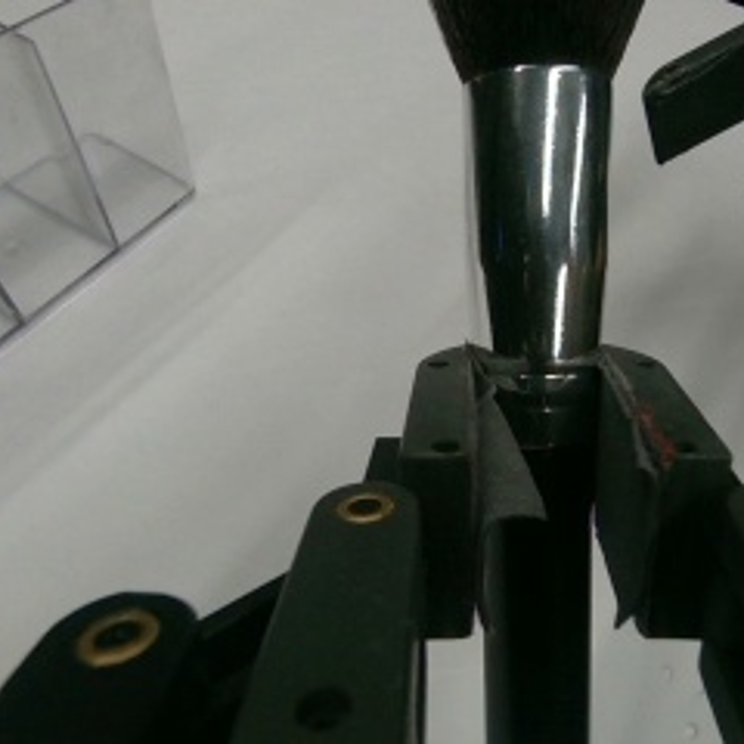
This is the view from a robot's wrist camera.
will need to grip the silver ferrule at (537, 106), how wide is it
approximately 0.017 meters
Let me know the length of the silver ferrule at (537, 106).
approximately 0.036 meters
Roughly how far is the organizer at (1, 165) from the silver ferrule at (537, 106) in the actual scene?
approximately 0.175 meters
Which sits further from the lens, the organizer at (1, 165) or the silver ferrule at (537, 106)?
the organizer
